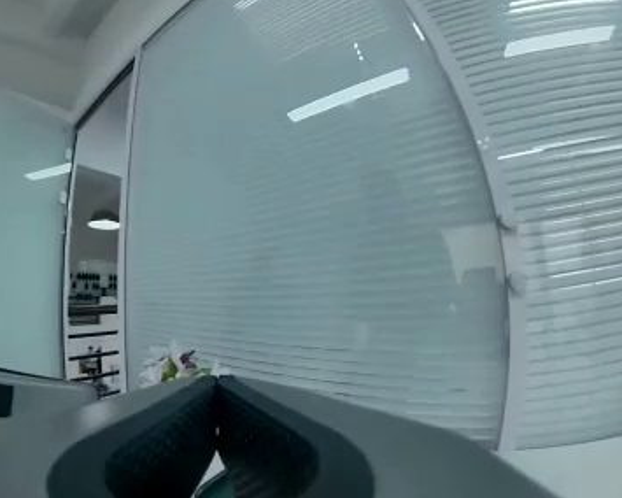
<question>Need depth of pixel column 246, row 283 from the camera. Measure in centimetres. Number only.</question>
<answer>65.1</answer>
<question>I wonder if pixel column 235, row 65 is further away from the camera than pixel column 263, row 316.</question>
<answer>yes</answer>
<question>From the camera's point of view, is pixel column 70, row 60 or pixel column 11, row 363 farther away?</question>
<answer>pixel column 70, row 60</answer>
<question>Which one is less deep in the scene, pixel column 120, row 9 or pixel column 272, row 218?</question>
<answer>pixel column 272, row 218</answer>
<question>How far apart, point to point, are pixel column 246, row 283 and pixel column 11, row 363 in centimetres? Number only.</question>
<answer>158.2</answer>
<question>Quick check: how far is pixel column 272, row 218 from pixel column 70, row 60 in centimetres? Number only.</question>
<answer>269.6</answer>
